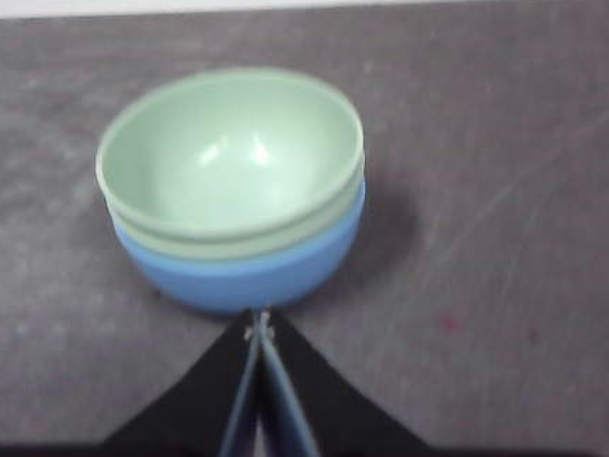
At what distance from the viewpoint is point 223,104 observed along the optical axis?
0.367 m

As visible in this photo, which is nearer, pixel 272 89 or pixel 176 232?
pixel 176 232

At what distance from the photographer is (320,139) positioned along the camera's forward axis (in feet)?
1.147

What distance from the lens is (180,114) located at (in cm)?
35.9

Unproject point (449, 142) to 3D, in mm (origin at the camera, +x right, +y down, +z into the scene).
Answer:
(105, -63, 465)

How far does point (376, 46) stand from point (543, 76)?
0.544ft

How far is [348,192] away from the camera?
11.75 inches

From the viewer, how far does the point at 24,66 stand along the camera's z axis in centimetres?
67.4

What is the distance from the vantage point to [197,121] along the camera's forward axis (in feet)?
1.205

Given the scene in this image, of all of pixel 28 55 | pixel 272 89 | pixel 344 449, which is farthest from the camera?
pixel 28 55

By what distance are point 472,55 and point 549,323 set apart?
33.8 centimetres

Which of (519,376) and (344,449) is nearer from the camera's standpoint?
(344,449)

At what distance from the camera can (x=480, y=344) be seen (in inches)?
12.30

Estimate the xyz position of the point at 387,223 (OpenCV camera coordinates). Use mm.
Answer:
(51, -3, 396)

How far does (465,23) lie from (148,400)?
0.523 meters

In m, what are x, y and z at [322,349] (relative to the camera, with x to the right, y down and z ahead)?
(0.008, 0.060, 0.316)

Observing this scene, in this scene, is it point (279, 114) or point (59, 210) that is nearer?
point (279, 114)

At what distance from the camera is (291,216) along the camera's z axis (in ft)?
0.906

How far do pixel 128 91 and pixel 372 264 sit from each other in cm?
34.5

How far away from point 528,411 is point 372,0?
1.896ft

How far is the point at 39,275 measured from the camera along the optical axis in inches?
14.93

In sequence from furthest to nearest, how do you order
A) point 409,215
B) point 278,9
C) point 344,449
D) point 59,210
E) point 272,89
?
point 278,9
point 59,210
point 409,215
point 272,89
point 344,449

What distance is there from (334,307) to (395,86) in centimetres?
27.6
